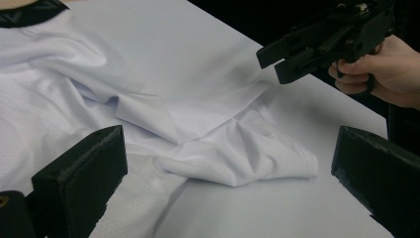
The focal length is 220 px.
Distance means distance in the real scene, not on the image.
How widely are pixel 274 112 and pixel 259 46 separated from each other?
18.7 centimetres

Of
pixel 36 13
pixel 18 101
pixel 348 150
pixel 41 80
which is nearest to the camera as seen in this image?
pixel 348 150

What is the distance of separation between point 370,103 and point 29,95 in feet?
1.688

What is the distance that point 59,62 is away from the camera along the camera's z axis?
221mm

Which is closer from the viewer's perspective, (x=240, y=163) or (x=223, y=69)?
(x=240, y=163)

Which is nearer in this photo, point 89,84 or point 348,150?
point 348,150

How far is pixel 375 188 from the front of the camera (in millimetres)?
72

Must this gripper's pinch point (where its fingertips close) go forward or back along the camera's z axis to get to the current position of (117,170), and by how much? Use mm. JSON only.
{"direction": "back", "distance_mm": 35}

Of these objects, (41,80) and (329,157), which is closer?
(41,80)

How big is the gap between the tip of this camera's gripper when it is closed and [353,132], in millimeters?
55

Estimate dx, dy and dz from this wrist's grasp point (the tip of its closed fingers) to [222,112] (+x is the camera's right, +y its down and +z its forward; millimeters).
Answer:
(5, -15, 137)

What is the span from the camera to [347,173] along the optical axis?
0.083 m

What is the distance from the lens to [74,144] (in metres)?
0.166

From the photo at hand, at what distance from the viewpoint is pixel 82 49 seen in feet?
0.805

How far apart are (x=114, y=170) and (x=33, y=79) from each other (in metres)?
0.189

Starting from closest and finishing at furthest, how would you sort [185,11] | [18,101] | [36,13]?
[18,101] → [36,13] → [185,11]

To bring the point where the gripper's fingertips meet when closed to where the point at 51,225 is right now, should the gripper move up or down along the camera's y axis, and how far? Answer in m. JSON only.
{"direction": "down", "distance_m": 0.019}

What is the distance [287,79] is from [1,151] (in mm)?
249

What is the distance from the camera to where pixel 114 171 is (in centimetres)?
7.6

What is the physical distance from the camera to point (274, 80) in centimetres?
34.4

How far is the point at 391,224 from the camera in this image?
6.8 cm

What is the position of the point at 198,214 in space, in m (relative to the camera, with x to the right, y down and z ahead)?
(-0.009, 0.074, 0.167)

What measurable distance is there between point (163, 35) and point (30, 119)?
216 millimetres

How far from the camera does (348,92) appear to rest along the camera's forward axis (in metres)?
0.272

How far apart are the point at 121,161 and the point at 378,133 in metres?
0.400

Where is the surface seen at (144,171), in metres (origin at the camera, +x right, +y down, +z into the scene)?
(-0.045, 0.036, 0.148)

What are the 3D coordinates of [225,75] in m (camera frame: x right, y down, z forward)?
(0.022, -0.062, 0.310)
